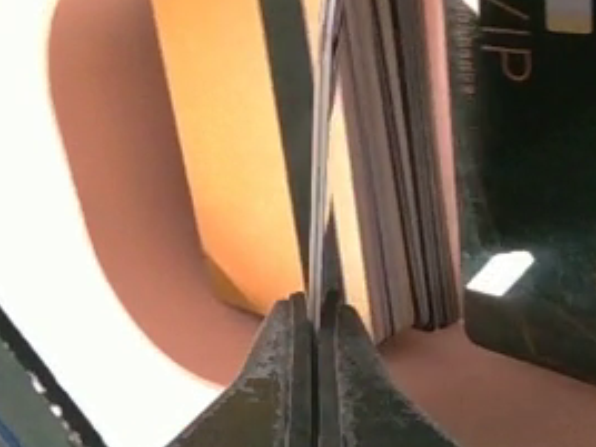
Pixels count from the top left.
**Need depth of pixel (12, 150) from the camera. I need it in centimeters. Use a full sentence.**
Pixel (12, 150) is at a depth of 34.2 centimeters.

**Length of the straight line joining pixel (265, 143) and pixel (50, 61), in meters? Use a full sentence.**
In the real scene, pixel (265, 143) and pixel (50, 61) are separated by 0.053 meters, point to point.

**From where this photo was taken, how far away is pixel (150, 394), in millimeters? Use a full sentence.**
Along the camera's viewing axis, pixel (150, 394) is 345 millimeters out.

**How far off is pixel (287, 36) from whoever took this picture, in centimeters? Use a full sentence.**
From the lens, pixel (287, 36) is about 18.9 centimeters away.

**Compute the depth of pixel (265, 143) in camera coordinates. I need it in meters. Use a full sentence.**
In this image, the depth of pixel (265, 143) is roughly 0.209 meters.

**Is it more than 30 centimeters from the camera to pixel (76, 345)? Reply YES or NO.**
YES

